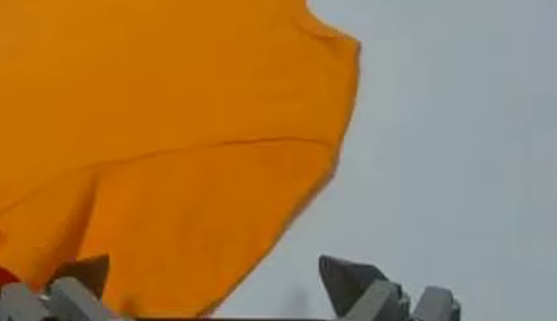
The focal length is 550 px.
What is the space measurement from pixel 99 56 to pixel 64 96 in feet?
0.179

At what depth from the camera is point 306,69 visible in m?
0.361

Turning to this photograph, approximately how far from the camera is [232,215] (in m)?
0.263

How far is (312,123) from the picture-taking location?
316 millimetres

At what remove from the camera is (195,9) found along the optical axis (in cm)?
44.0

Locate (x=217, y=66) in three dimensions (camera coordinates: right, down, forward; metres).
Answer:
(-0.042, -0.064, 0.368)

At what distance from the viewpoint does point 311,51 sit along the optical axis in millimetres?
378

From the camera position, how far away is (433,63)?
14.40 inches

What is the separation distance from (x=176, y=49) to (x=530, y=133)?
22.8 centimetres

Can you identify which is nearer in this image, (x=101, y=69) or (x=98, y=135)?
(x=98, y=135)

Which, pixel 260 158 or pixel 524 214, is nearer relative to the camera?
pixel 524 214

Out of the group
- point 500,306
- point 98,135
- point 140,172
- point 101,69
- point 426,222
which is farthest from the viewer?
point 101,69

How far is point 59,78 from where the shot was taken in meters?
0.367

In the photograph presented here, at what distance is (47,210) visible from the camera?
259 millimetres

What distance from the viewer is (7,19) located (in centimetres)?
45.0

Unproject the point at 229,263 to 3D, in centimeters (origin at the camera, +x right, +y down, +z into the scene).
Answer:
(-2.3, 4.5, 24.3)

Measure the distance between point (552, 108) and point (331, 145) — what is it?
0.124 meters

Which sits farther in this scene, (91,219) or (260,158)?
(260,158)

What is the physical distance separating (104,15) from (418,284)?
1.099 feet

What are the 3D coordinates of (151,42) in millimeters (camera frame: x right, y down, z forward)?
(-95, -88, 399)

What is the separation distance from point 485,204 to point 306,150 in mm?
88

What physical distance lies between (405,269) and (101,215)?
5.60 inches

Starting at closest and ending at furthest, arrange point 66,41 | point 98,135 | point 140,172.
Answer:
point 140,172
point 98,135
point 66,41
